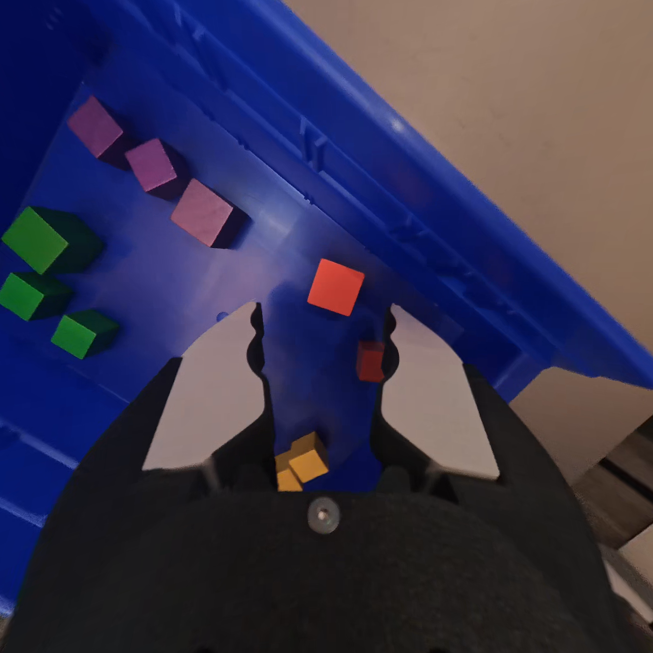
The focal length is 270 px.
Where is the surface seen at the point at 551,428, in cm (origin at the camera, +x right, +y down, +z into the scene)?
(16.8, 7.6, 20.5)

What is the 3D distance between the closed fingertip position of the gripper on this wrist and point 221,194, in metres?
0.093

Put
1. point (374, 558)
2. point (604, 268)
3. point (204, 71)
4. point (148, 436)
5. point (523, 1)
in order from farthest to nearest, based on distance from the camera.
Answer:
point (604, 268), point (523, 1), point (204, 71), point (148, 436), point (374, 558)

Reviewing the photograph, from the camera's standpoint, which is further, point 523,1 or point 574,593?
point 523,1

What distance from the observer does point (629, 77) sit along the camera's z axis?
0.499ft

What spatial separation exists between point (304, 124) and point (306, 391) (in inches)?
5.97

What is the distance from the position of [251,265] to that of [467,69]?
16.3cm

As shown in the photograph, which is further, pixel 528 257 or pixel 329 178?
pixel 329 178

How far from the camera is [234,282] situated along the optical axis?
0.568 feet

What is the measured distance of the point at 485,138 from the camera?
0.159 metres

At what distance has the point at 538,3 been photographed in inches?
5.66

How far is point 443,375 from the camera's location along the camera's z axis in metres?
0.086

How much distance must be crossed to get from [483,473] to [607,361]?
0.071 metres

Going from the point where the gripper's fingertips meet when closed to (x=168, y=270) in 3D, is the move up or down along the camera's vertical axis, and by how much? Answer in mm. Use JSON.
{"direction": "up", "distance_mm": 25}

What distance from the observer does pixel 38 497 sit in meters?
0.128

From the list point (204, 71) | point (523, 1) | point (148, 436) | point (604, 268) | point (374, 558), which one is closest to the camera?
point (374, 558)

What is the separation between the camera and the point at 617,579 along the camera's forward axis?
3.703 feet

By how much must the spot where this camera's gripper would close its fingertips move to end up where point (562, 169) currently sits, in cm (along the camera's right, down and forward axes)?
(14.1, -8.4, 1.9)

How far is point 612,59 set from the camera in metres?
0.150

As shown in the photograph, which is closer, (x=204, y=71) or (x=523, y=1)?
(x=204, y=71)

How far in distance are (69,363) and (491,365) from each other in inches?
10.39

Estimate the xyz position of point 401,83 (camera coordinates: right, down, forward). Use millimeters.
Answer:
(42, -135, 152)

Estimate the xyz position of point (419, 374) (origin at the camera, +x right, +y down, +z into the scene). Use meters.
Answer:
(0.029, 0.015, 0.086)

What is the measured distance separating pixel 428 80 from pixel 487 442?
186 mm

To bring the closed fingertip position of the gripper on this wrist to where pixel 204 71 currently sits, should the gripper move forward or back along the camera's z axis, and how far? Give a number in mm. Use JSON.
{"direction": "back", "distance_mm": 39}

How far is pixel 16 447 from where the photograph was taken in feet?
0.450

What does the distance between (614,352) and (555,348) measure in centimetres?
2.6
